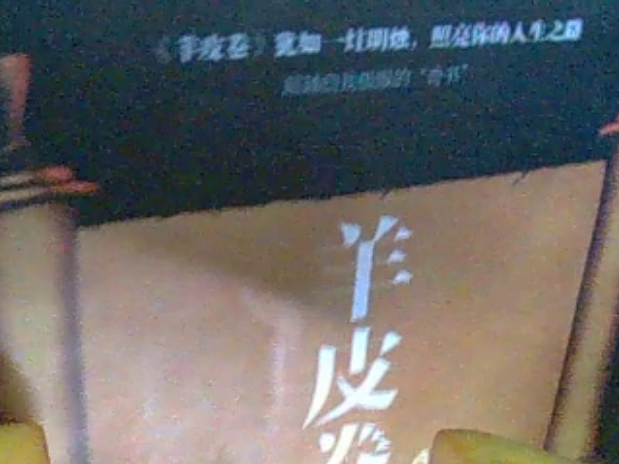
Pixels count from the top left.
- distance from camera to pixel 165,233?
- Around 91 millimetres
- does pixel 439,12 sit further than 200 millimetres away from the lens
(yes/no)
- No
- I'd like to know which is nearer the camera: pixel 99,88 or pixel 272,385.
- Pixel 99,88
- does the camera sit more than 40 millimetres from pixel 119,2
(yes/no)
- Yes
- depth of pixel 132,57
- Around 81 millimetres
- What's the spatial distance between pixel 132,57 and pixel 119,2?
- Around 6 millimetres
